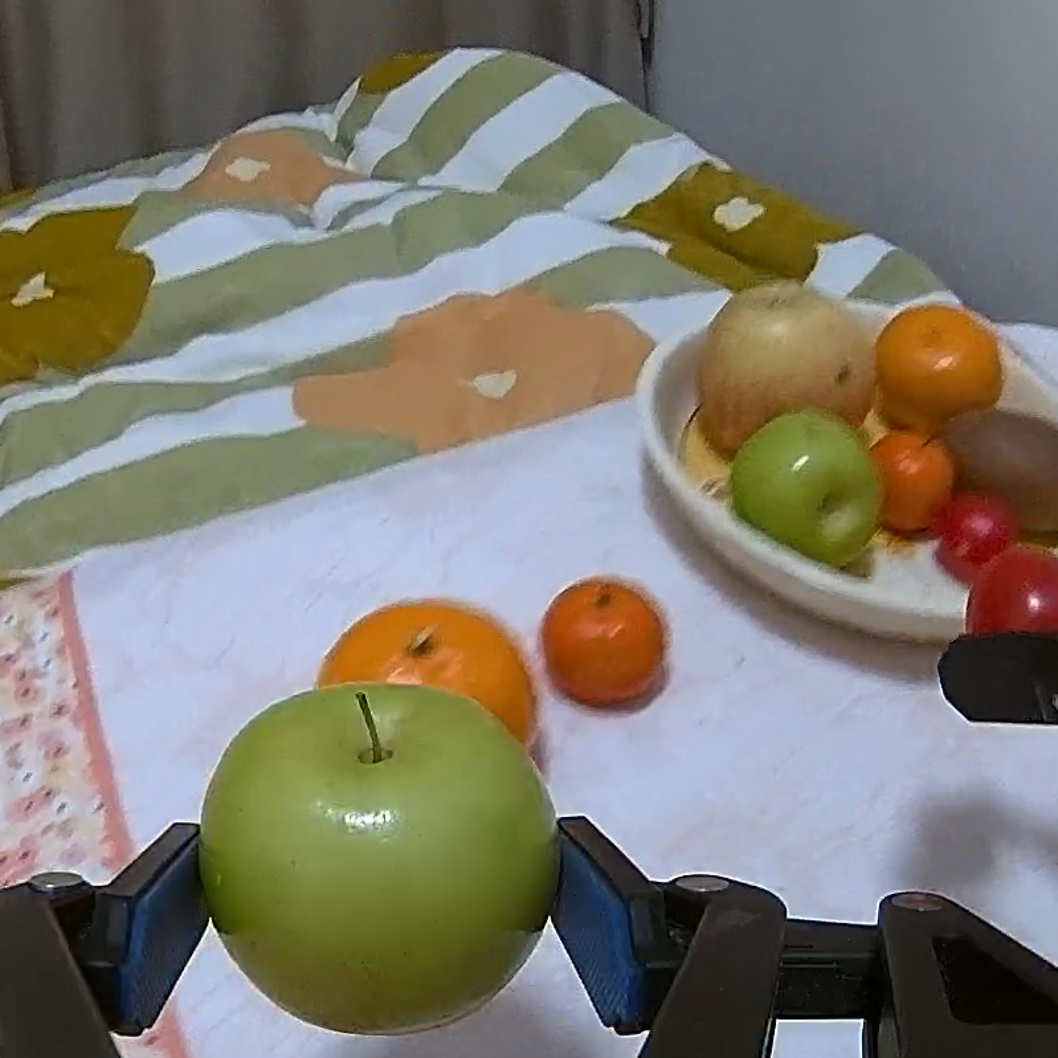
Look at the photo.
Q1. If the photo were mistakenly rotated 180 degrees and then flipped left-to-right, which side of centre would the cream plate at pixel column 901, row 604 be on, left or right?
A1. right

Q2. Would a gripper starting at the left edge of the image have more or less risk of hitting the cream plate at pixel column 901, row 604 than one at the right edge?
A2. less

